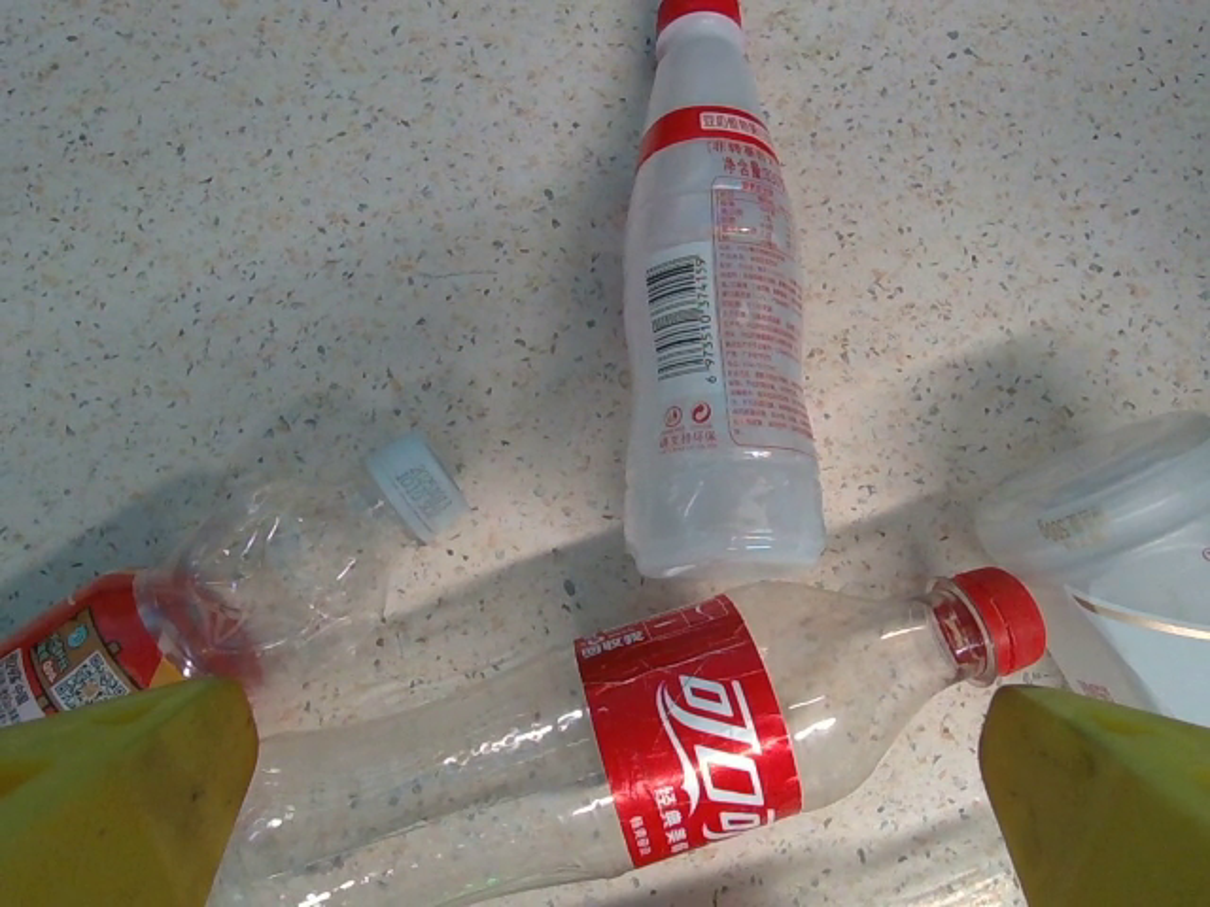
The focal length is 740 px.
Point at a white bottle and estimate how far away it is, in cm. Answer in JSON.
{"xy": [721, 463], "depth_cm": 18.8}
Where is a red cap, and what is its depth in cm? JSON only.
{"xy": [1006, 605], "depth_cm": 20.1}
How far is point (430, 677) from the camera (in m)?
0.238
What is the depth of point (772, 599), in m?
0.200
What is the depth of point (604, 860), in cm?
18.0
